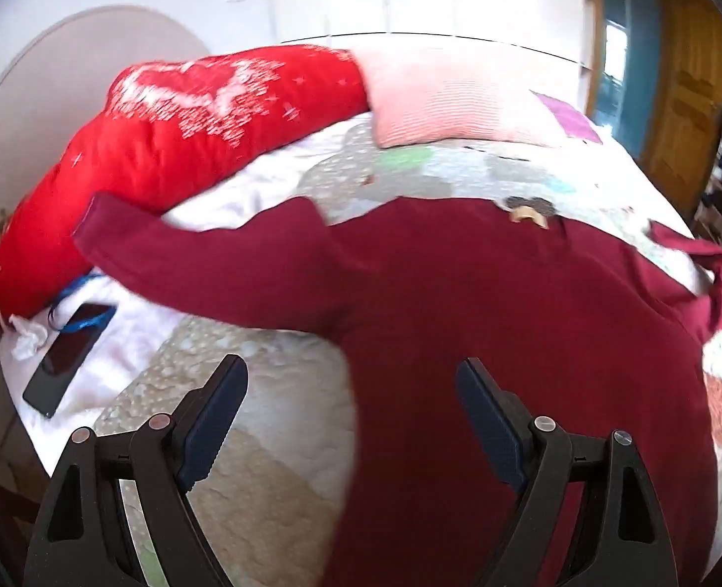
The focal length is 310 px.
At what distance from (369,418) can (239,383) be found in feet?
0.318

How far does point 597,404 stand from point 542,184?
34.9cm

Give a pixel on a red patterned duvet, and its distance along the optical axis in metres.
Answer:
(182, 128), 0.325 metres

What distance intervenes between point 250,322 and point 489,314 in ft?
0.624

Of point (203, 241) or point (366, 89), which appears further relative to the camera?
point (366, 89)

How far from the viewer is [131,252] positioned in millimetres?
293

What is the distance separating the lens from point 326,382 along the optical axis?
0.681 feet

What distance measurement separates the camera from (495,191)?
0.379 m

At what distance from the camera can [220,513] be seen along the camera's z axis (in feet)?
0.461

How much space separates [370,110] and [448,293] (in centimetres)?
60.8

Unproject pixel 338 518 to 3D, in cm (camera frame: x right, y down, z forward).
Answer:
(-1.2, 12.8, 14.0)

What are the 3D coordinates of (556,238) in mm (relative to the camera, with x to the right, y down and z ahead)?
(227, -62, 299)

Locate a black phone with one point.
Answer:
(70, 357)

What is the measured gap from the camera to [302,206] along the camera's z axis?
28.3 centimetres

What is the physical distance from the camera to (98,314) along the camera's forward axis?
0.857ft

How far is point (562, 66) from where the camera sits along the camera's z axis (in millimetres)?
1212

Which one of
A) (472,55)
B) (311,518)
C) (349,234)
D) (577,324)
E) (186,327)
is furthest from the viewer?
(472,55)

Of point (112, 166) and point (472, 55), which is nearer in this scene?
point (112, 166)

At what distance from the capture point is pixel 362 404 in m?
0.183
